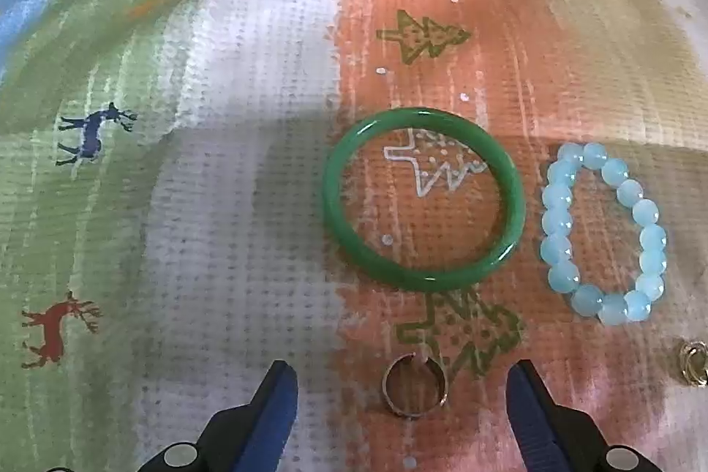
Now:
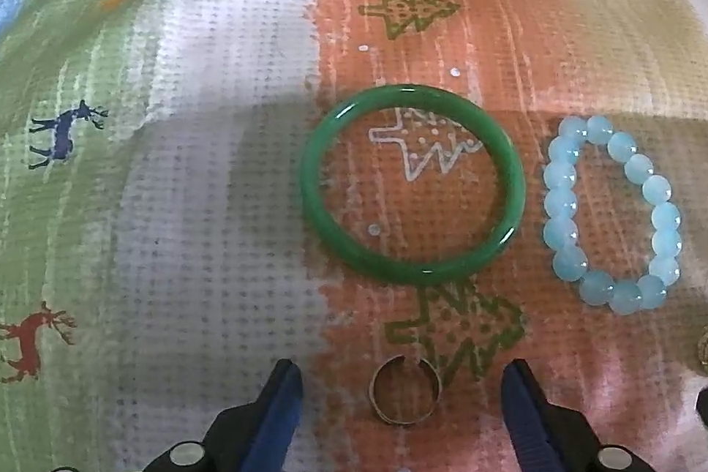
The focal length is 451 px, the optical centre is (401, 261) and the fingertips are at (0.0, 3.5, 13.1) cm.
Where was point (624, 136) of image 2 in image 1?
[618, 162]
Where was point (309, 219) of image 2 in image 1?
[329, 227]
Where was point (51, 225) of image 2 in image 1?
[80, 220]
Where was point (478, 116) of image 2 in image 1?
[484, 140]
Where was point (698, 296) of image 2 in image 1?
[680, 311]
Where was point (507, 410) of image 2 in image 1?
[513, 410]
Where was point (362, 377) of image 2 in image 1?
[373, 373]
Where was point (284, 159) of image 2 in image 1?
[306, 171]
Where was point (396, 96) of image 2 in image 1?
[409, 118]
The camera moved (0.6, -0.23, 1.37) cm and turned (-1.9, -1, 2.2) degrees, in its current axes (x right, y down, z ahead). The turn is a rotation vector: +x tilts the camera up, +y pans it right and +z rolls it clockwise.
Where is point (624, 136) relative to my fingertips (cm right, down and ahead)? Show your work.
Same point in image 1: (618, 162)
Lens distortion: too large to triangulate
Depth by eye ~ 15.8 cm
Right of the camera ~ 8.9 cm
Down from the camera ~ -4.9 cm
Offset = (right, down, depth) - fingertips = (8.9, -4.9, 15.8) - (0.0, 3.5, 13.1) = (8.9, -8.4, 2.7) cm
Between the fingers? no
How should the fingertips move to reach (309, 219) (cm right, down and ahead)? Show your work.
Same point in image 1: (329, 227)
Lens distortion: small
Without the rotation = (329, 227) rotated by (1.9, 1, -2.2) degrees = (335, 215)
Parallax in x = 335 - 309 = 26 px
Pixels from centre = 335 - 401 = -66 px
Depth = (focal length * move right - pixels from centre * move ahead) / parallax = (451 * 0.6 - (-66) * 1.37) / 26 = (270.6 - (-90.42)) / 26 = 361.02 / 26 = 13.9 cm
Right of the camera = (x - centre x) * depth / focal length = (309 - 401) * 13.9 / 451 = -2.8 cm
Down from the camera = (y - centre y) * depth / focal length = (219 - 261) * 13.9 / 451 = -1.3 cm
Offset = (right, down, depth) - fingertips = (-2.8, -1.3, 13.9) - (0.0, 3.5, 13.1) = (-2.8, -4.8, 0.8) cm
Between the fingers? no
